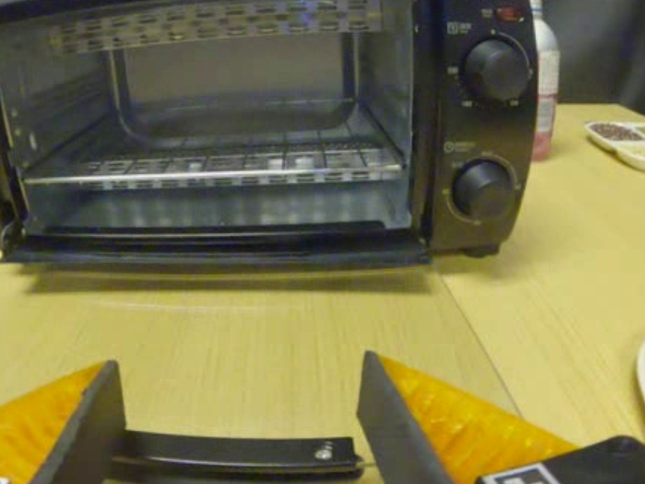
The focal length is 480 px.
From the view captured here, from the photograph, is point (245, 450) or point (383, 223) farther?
point (383, 223)

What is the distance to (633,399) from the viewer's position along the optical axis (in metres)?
0.19

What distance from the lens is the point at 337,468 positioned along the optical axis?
14.4 cm

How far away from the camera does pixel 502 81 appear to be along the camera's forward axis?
223 mm

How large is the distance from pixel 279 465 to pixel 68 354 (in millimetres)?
150

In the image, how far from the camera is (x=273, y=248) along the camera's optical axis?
0.29 meters

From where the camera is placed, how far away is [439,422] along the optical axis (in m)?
0.11

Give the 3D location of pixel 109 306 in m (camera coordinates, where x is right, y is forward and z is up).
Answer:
(-0.126, 0.271, -0.048)

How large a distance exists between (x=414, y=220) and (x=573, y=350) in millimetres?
131

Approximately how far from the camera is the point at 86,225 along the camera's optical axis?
29.1 cm

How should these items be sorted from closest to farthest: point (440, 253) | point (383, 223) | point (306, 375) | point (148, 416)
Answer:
point (148, 416) < point (306, 375) < point (383, 223) < point (440, 253)

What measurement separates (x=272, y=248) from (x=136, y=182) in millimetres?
98

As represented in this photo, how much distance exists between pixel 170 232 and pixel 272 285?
73 millimetres

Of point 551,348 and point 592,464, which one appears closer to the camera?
point 592,464

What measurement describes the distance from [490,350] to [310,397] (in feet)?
0.32

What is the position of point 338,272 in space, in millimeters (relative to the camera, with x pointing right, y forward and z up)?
(11, 306, -22)

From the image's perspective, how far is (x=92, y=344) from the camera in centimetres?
24.0

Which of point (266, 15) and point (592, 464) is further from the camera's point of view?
point (266, 15)

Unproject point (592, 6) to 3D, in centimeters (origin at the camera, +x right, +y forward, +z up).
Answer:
(47.3, 62.2, 42.1)

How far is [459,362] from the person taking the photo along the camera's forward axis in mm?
233

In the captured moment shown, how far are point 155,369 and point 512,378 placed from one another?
177 mm

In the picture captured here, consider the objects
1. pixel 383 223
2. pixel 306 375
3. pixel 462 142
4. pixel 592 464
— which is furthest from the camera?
pixel 383 223

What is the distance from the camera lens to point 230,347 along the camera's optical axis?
9.64 inches
